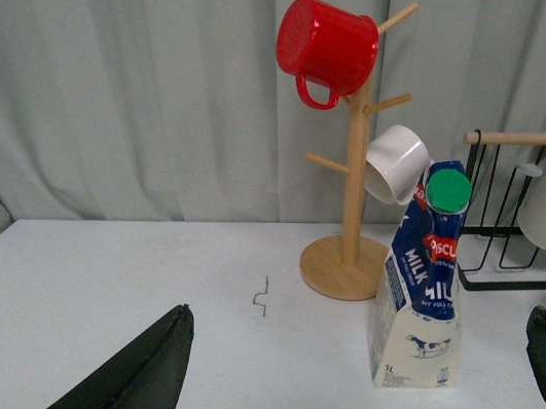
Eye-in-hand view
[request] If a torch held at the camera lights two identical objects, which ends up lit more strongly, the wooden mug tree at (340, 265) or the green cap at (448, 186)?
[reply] the green cap
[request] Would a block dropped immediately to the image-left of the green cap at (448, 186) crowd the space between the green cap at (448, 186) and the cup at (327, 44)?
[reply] yes
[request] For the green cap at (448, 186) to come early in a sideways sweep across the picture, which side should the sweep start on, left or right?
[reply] right
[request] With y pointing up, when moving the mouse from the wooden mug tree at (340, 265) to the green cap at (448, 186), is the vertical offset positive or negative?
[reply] positive
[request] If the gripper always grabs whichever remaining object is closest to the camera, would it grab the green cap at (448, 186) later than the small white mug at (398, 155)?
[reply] no
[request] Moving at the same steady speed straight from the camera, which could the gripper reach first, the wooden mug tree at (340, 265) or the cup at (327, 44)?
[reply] the cup
